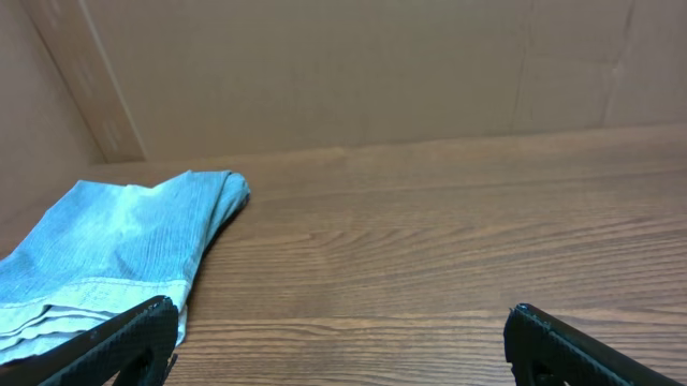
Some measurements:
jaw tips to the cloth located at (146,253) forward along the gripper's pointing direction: 207 mm.
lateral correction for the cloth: Left.
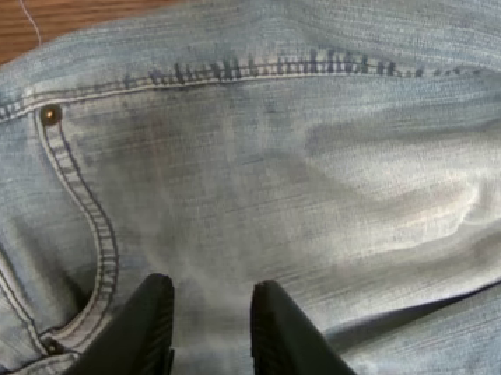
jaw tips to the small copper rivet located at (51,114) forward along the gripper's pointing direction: 109 mm.
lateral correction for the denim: Right.
